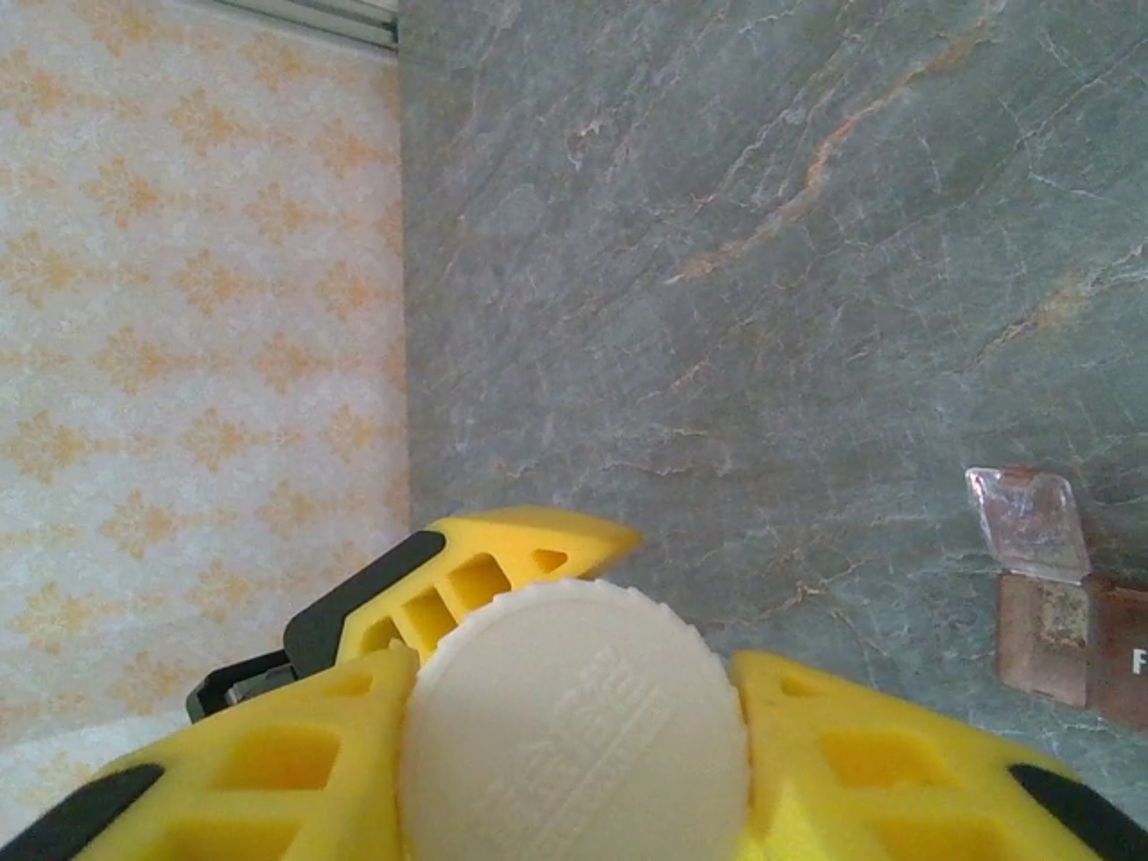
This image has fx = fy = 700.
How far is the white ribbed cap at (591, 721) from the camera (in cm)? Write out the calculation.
True span ≈ 3.6 cm
Edges: (406, 721), (741, 721)
Span in the image = 741 − 406 = 335 px
Depth = focal length × true span ÷ span in the image = 700 × 3.6 ÷ 335 = 7.5 cm
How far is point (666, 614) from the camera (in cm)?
7.8
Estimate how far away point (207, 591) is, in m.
0.640
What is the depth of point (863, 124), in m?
0.277
